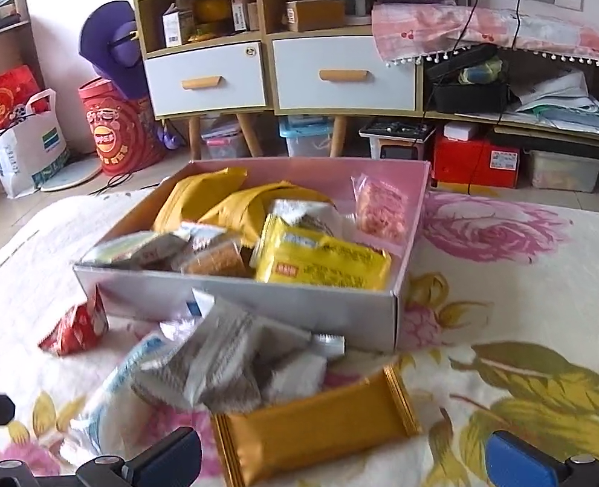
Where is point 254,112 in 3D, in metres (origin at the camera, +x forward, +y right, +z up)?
(1.309, -0.140, 0.394)

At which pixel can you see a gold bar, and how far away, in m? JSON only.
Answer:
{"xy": [315, 428], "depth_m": 0.215}

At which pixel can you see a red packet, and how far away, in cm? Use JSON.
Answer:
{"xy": [75, 330], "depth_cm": 29.9}

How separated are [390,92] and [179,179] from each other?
796 millimetres

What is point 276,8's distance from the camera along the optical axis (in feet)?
3.687

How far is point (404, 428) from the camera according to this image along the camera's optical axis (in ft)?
0.717

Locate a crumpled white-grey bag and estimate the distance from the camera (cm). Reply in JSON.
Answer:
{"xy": [219, 361], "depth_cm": 23.3}

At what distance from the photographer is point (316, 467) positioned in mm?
210

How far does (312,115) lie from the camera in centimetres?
132.1

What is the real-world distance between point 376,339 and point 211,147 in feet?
4.061

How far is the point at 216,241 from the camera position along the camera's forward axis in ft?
1.117

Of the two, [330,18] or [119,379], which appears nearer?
[119,379]

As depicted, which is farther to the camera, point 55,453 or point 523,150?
point 523,150

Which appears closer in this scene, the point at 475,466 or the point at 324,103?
the point at 475,466

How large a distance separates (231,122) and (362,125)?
0.404 metres

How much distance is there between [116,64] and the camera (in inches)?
50.69

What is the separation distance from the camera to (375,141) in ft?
3.967

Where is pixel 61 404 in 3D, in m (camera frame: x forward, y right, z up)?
(0.271, -0.171, -0.104)

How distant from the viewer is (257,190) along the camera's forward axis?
0.369 m

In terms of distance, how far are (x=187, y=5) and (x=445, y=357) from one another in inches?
51.62

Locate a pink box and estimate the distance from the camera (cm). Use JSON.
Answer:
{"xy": [248, 285], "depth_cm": 27.2}
